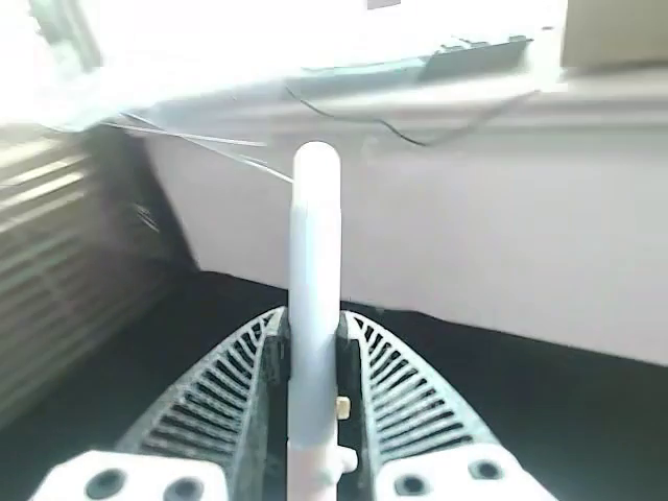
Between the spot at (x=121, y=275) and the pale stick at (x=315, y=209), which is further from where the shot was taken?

the spot at (x=121, y=275)

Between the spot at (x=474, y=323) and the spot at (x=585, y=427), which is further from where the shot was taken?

the spot at (x=474, y=323)

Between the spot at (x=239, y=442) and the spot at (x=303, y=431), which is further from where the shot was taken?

the spot at (x=303, y=431)

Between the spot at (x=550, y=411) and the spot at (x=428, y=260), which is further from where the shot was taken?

the spot at (x=428, y=260)

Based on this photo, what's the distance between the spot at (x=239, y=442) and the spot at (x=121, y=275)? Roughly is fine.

65 centimetres

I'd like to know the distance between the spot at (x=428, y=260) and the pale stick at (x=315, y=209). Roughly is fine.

40 centimetres

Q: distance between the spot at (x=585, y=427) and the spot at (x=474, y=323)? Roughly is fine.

16 centimetres

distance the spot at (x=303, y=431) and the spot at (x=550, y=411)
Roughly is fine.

38 centimetres

